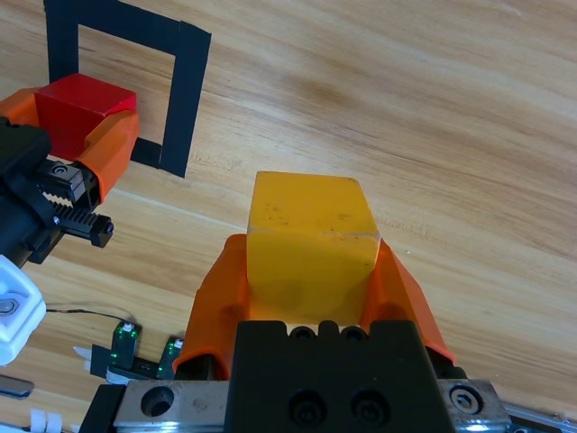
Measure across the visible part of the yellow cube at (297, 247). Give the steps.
Physical span ≈ 4.3 cm
Edges: (247, 244), (376, 254)
Span in the image = √((376 - 247)² + (254 - 244)²) = 129 px
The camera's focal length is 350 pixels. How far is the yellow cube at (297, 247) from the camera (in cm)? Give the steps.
Depth = focal length × physical span / span in the image = 350 × 4.3 / 129 = 11.7 cm
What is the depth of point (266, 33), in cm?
21.3
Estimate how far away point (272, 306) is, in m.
0.129
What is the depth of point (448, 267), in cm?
29.2
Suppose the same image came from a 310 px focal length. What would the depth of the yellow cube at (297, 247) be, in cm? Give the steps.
Depth = focal length × physical span / span in the image = 310 × 4.3 / 129 = 10.3 cm
